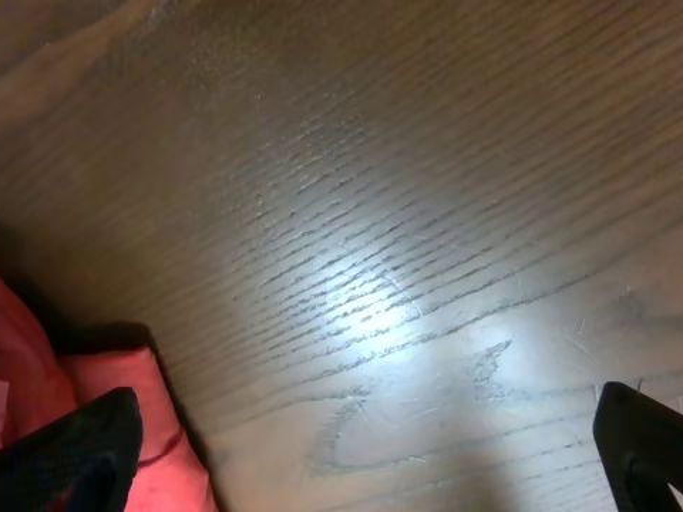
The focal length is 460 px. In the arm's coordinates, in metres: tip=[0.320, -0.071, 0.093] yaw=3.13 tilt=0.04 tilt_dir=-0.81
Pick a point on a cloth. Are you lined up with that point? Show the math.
Cloth: at (6, 388)
Spot straight below the gripper: (373, 239)
Offset right in the picture ≈ -0.150 m
Offset up in the picture ≈ -0.057 m
Picture right, in the arm's axes = (cos(yaw), sin(yaw)) = (cos(3.13), sin(3.13)) = (-1.000, 0.012)
Picture up, in the arm's axes = (-sin(yaw), cos(yaw)) = (-0.012, -1.000)
Move = offset right * picture right + offset up * picture up = -0.150 * (-1.000, 0.012) + (-0.057) * (-0.012, -1.000) = (0.151, 0.055) m
Goal = tip + move = (0.320, -0.071) + (0.151, 0.055) = (0.471, -0.016) m
Distance to move = sqrt(0.151^2 + 0.055^2) = 0.161 m
Lined up (within 0.02 m)? 0.161 >= 0.02, so no
